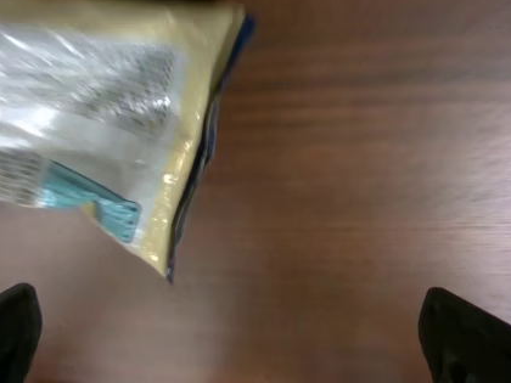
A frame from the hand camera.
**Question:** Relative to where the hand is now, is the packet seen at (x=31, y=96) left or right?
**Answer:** Left.

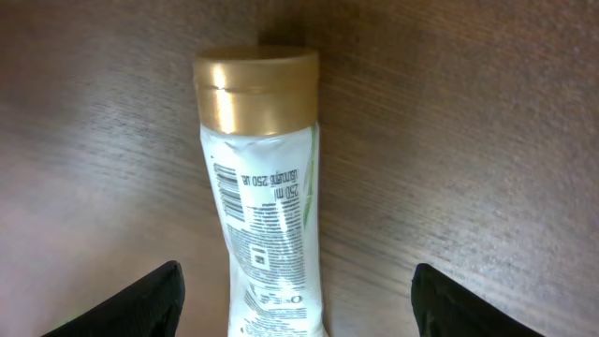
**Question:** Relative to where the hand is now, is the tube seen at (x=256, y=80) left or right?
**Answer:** Left.

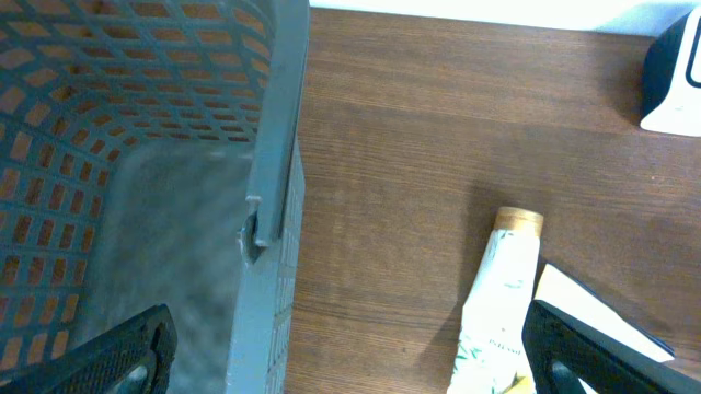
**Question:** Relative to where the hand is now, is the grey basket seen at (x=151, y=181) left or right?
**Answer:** Left.

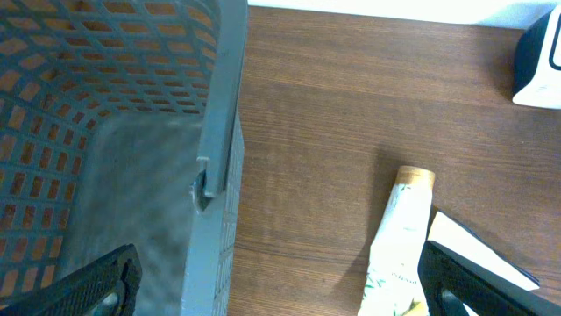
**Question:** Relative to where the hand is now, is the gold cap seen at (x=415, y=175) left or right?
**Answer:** Right.

